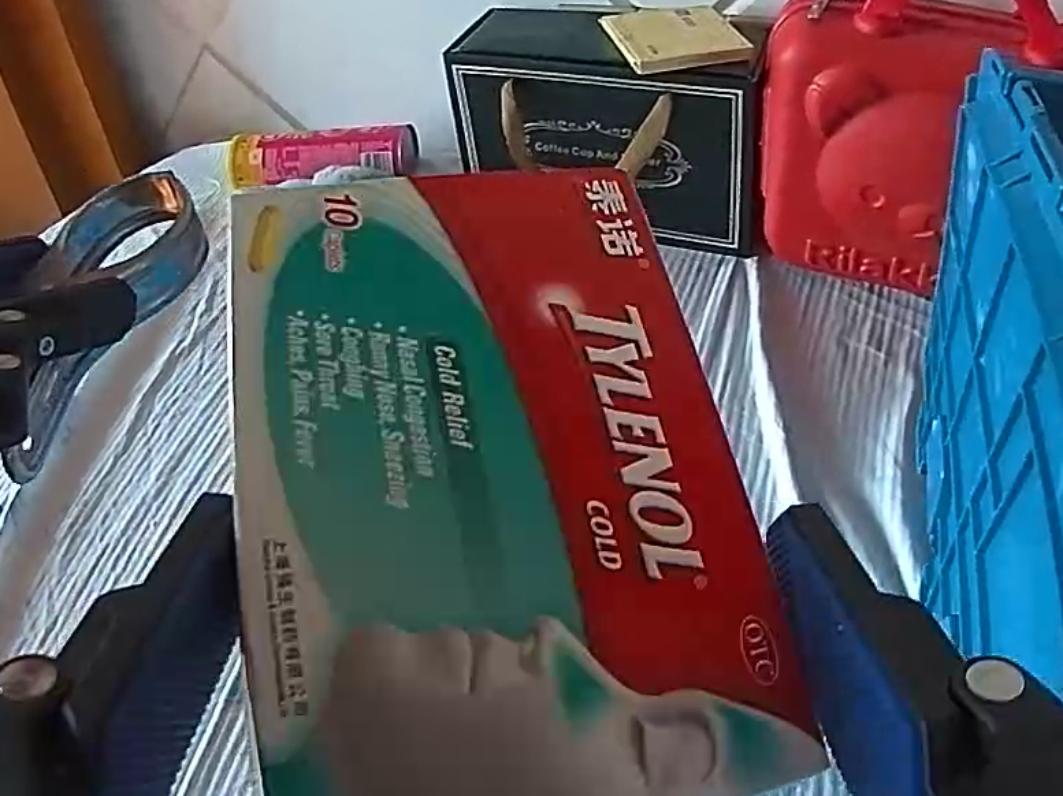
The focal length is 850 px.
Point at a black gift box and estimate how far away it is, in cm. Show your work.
Position in the image: (576, 95)
Edges: (446, 78), (754, 159)
Size in pixels = √((754 − 446)² + (159 − 78)²) = 318 px
Actual size ≈ 28.2 cm
Distance from the camera = focal length × actual size / size in pixels = 850 × 28.2 / 318 = 75.4 cm
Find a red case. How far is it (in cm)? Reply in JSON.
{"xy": [865, 70], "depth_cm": 55.7}
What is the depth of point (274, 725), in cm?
8.5
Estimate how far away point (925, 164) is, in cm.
56.1
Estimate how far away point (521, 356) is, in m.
0.122
